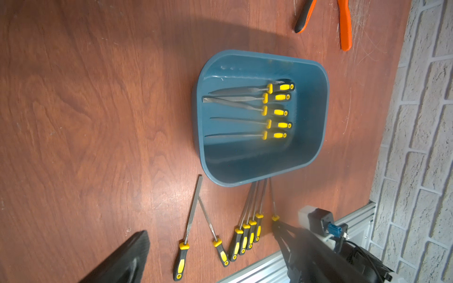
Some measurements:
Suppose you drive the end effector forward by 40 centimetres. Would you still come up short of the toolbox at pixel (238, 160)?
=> No
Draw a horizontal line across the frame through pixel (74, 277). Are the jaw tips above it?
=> Yes
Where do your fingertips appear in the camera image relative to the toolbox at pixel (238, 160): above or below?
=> Below
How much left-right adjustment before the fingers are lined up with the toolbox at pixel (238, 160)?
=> Right by 2.8 centimetres
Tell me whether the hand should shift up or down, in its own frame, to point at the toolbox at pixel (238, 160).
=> Down
